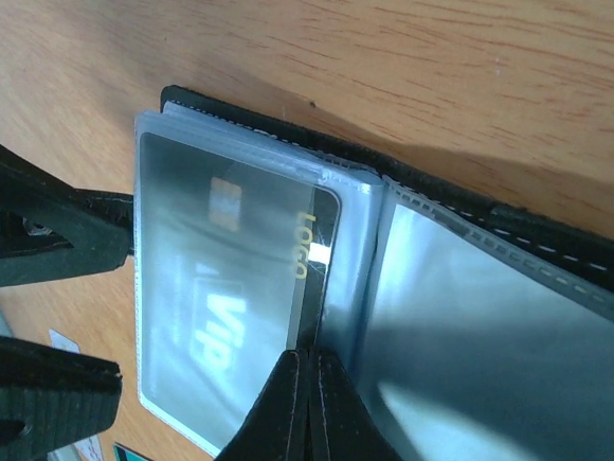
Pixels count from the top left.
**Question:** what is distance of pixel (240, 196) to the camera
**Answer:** 0.090m.

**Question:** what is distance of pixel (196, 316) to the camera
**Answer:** 0.109m.

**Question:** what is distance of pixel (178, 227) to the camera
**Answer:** 0.103m.

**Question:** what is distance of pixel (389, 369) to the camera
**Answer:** 0.080m.

